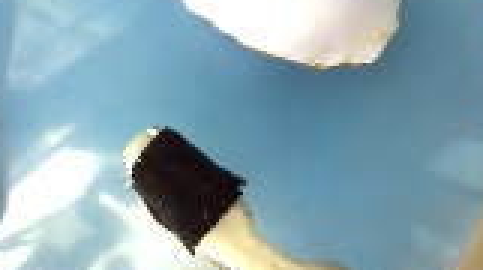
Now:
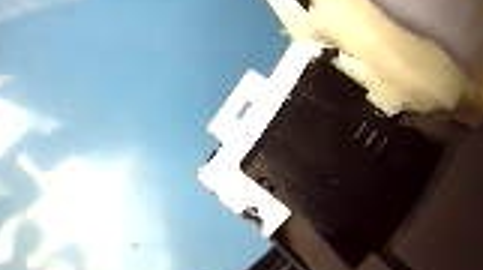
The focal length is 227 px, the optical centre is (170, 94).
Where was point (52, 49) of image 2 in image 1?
[78, 34]
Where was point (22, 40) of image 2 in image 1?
[44, 37]
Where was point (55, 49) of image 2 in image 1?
[81, 33]
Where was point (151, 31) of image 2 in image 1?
out of view
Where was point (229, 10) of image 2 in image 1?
out of view
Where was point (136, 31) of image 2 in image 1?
out of view
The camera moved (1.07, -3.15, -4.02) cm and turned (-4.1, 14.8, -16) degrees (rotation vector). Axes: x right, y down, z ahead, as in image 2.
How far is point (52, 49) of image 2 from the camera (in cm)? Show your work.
In image 1: (78, 34)
Lens distortion: too large to triangulate
Estimated depth ≈ 15.0 cm
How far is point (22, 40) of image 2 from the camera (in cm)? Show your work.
In image 1: (44, 37)
Lens distortion: too large to triangulate
Estimated depth ≈ 14.7 cm
